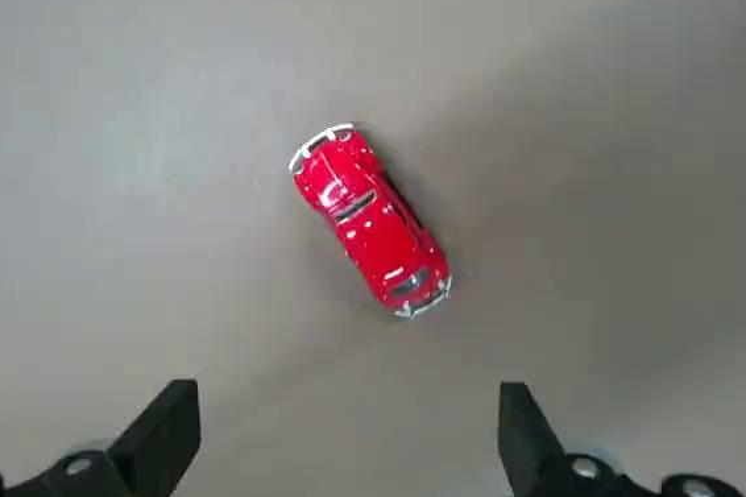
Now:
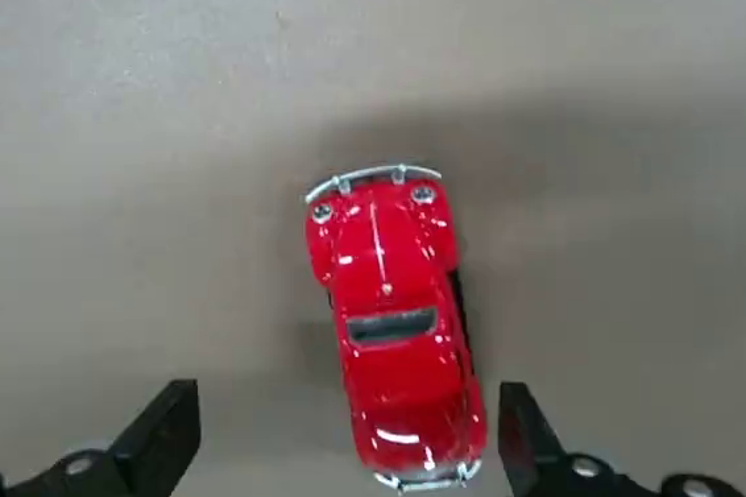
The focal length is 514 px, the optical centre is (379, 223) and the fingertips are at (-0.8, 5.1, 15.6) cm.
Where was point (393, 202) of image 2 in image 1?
[334, 149]
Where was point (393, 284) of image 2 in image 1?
[347, 187]
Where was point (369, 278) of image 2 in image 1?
[334, 190]
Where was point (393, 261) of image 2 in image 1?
[343, 177]
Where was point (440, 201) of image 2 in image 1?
[358, 138]
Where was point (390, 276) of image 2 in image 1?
[344, 184]
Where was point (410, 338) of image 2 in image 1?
[365, 207]
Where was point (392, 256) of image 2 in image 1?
[341, 174]
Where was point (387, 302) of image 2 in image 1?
[347, 197]
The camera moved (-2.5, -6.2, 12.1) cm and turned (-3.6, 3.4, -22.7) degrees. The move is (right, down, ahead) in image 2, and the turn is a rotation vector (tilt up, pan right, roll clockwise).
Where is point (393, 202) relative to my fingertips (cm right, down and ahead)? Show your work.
Match in image 1: (334, 149)
Lens distortion: small
With the camera's turn undone = (334, 149) rotated by (3.6, -3.4, 22.7) degrees = (342, 98)
Disparity in y = 98 − 202 = -104 px
Pixels from centre = 98 − 223 = -125 px
Depth = (focal length × move down − pixels from centre × move ahead) ÷ disparity = (514 × (-6.2) − (-125) × 12.1) ÷ (-104) = (-3186.8 − (-1512.5)) ÷ (-104) = -1674.3 ÷ (-104) = 16.1 cm
Right of the camera = (x − centre x) × depth ÷ focal length = (393 − 379) × 16.1 ÷ 514 = 0.4 cm
Down from the camera = (y − centre y) × depth ÷ focal length = (202 − 223) × 16.1 ÷ 514 = -0.7 cm
Offset = (right, down, depth) − fingertips = (0.4, -0.7, 16.1) − (-0.8, 5.1, 15.6) = (1.2, -5.8, 0.5) cm
Between the fingers? no
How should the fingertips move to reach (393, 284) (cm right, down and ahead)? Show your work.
Match in image 1: (347, 187)
Lens distortion: small
With the camera's turn undone = (347, 187) rotated by (3.6, -3.4, 22.7) degrees = (340, 139)
Disparity in y = 139 − 284 = -145 px
Pixels from centre = 139 − 223 = -84 px
Depth = (focal length × move down − pixels from centre × move ahead) ÷ disparity = (514 × (-6.2) − (-84) × 12.1) ÷ (-145) = (-3186.8 − (-1016.4)) ÷ (-145) = -2170.4 ÷ (-145) = 15.0 cm
Right of the camera = (x − centre x) × depth ÷ focal length = (393 − 379) × 15.0 ÷ 514 = 0.4 cm
Down from the camera = (y − centre y) × depth ÷ focal length = (284 − 223) × 15.0 ÷ 514 = 1.8 cm
Offset = (right, down, depth) − fingertips = (0.4, 1.8, 15.0) − (-0.8, 5.1, 15.6) = (1.2, -3.3, -0.6) cm
Between the fingers? no
